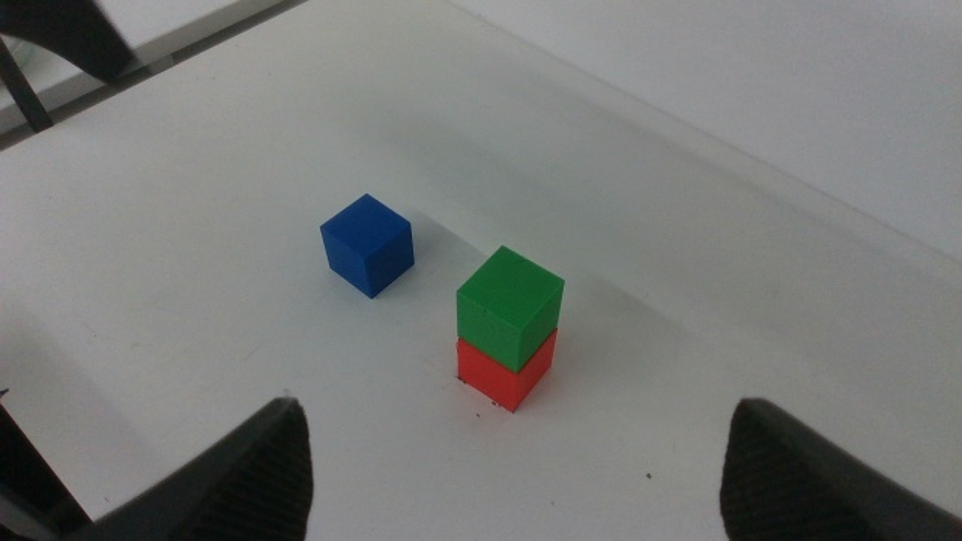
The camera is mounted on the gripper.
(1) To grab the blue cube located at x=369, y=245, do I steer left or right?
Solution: I'm going with left.
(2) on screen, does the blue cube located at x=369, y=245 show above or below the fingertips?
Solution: The blue cube located at x=369, y=245 appears above the fingertips in the shot.
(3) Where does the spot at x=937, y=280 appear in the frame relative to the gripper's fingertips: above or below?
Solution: In the frame, the spot at x=937, y=280 is above the gripper's fingertips.
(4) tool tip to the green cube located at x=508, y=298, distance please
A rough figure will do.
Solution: roughly 0.30 m
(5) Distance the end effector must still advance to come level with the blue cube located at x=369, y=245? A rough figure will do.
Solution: Roughly 0.38 m ahead of the tips.
